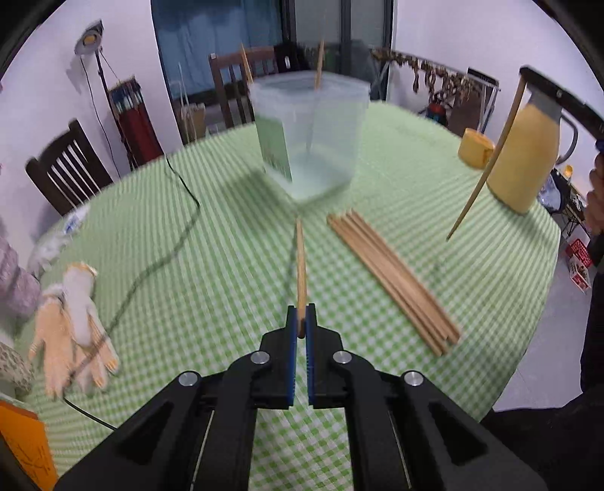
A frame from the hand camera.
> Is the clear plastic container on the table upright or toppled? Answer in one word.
Upright
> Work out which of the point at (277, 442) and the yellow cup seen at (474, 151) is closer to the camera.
point at (277, 442)
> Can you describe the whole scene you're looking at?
I'm looking over a table with a checked cloth, where a bundle of wooden sticks lies near a clear plastic container and my gripper holds another stick. A pair of gloves and a dark cable are on the left, while a yellow pitcher and a mug stand on the right. Dark wooden chairs, a lamp and a rack with things hanging from it are in the background.
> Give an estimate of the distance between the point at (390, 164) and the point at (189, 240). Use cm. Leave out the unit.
40.6
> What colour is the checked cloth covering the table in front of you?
The cloth is green and white.
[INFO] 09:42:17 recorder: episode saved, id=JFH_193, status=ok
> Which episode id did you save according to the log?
Episode id JFH_193.
